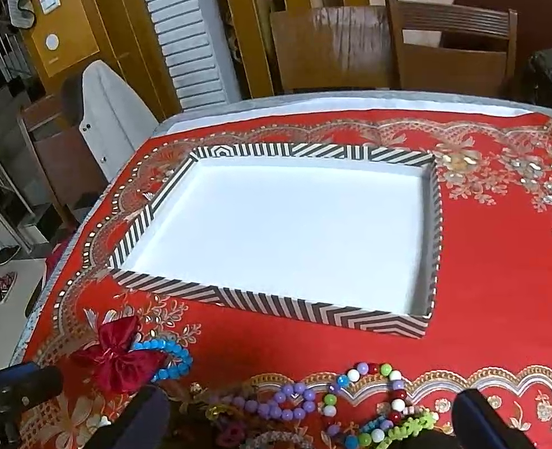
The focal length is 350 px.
Measured from the camera, the surface at <387, 145> is 46cm away.
The surface at <395, 240> sits 33cm from the camera.
From the camera's viewpoint, the farther of the surface at <332, 193> and the surface at <252, 132> is the surface at <252, 132>.
Given the surface at <427, 351> and the surface at <431, 214>, the farther one from the lens is the surface at <431, 214>.
The straight-line distance between the surface at <252, 132> and the surface at <181, 326> is 36cm.
